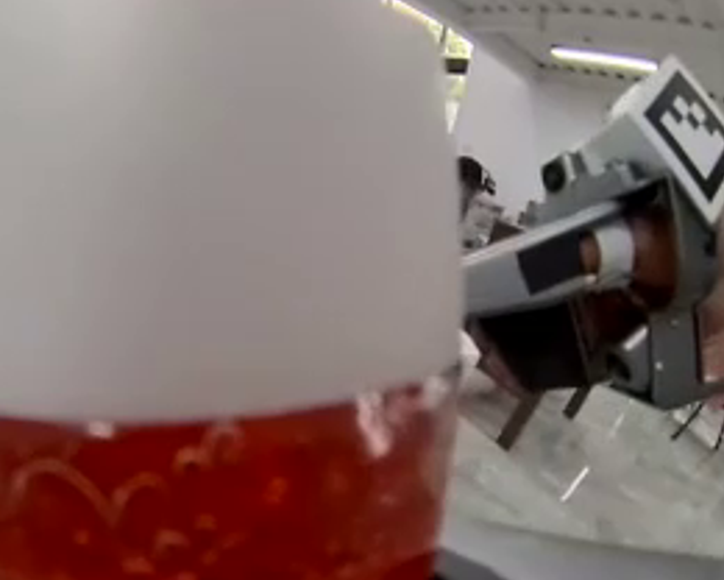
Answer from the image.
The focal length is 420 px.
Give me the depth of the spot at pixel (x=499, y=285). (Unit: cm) approx. 16.9 cm
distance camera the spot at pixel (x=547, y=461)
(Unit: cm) approx. 170.9 cm
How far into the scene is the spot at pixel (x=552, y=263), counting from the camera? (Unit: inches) approx. 6.7 in
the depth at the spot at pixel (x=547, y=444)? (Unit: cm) approx. 183.9 cm
